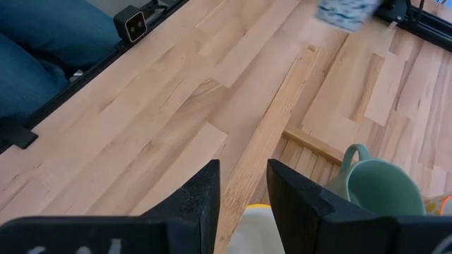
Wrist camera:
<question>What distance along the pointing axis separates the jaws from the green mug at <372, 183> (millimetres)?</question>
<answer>Estimated 158 millimetres.</answer>
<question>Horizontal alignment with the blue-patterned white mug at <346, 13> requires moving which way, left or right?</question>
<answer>Right, that's it.</answer>
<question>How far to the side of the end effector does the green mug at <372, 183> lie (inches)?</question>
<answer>Estimate: 7.2 inches right.</answer>
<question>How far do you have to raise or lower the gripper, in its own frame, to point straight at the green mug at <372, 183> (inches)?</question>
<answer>It's 4.5 inches down.</answer>
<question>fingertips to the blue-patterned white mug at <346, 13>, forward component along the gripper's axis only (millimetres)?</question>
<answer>Roughly 271 millimetres.</answer>
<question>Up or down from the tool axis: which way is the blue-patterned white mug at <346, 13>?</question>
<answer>Move up.</answer>
